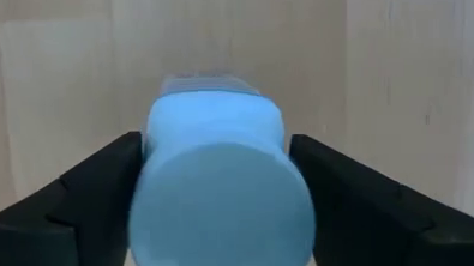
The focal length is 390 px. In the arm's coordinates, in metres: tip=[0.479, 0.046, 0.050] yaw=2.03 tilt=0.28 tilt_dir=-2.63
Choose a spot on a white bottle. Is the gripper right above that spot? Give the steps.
White bottle: at (217, 189)
Going straight down, the gripper lands at: (218, 152)
Offset right in the image: about -0.002 m
Offset up in the image: about 0.001 m
Image right, in the arm's axes = (cos(yaw), sin(yaw)) = (cos(2.03), sin(2.03)) = (-0.443, 0.896)
Image up, in the arm's axes = (-sin(yaw), cos(yaw)) = (-0.896, -0.443)
Move = offset right * image right + offset up * image up = -0.002 * (-0.443, 0.896) + 0.001 * (-0.896, -0.443) = (0.000, -0.002) m
Target = tip + move = (0.479, 0.046) + (0.000, -0.002) = (0.479, 0.044) m
Distance to move = sqrt(0.000^2 + (-0.002)^2) = 0.002 m
Lined up (within 0.02 m)? 0.002 < 0.02, so yes
